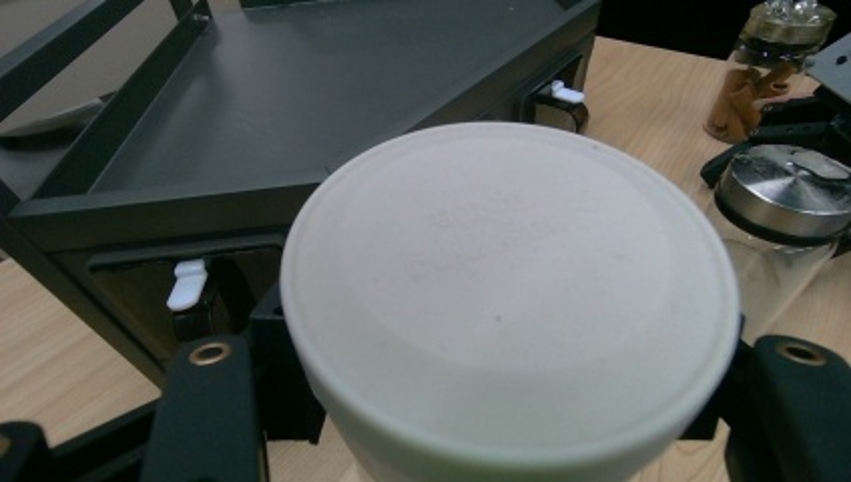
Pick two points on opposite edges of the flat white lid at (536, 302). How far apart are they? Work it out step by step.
Real size ≈ 7.3 cm
Edges: (281, 302), (737, 302)
Size in the image = 737 - 281 = 456 px
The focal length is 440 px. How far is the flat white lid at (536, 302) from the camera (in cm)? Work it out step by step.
Distance from the camera = focal length · real size / size in the image = 440 · 7.3 / 456 = 7.0 cm
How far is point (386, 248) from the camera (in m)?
0.08
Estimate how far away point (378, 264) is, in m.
0.07
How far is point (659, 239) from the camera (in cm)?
7.7
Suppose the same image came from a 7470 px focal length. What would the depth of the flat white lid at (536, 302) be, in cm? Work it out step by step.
Distance from the camera = focal length · real size / size in the image = 7470 · 7.3 / 456 = 119.6 cm
